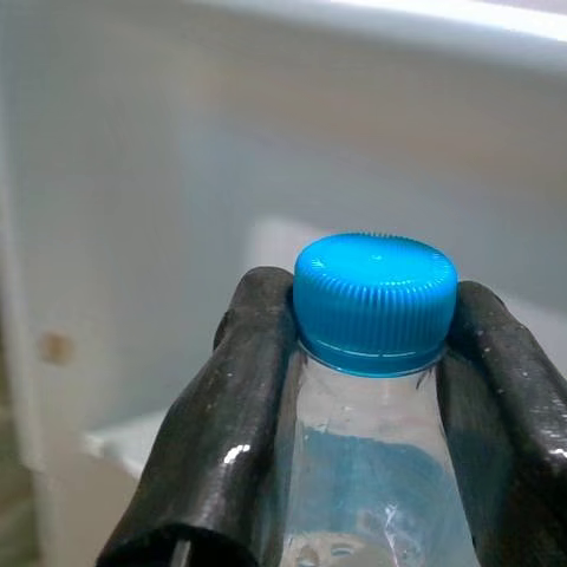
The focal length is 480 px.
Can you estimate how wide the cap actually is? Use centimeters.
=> 2.7
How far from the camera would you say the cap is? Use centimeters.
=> 7.4
